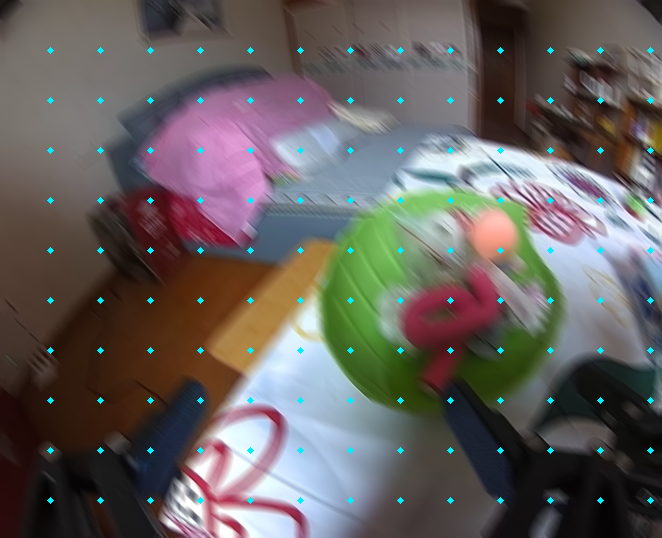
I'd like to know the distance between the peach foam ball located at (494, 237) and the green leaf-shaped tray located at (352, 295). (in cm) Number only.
11.5
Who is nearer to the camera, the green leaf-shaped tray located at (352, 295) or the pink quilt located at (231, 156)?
green leaf-shaped tray
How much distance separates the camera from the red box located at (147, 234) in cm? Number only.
137.2
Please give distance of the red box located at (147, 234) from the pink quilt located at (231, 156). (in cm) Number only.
67.0
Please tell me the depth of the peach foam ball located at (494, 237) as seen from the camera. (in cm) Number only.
18.5
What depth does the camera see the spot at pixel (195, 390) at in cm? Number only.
9.2
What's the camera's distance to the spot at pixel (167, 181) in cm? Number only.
141.7
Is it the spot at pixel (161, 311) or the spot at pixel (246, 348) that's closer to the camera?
spot at pixel (246, 348)
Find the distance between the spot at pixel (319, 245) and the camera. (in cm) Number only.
108.1
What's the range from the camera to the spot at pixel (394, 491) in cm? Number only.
12.0
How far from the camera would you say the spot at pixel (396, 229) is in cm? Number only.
22.6
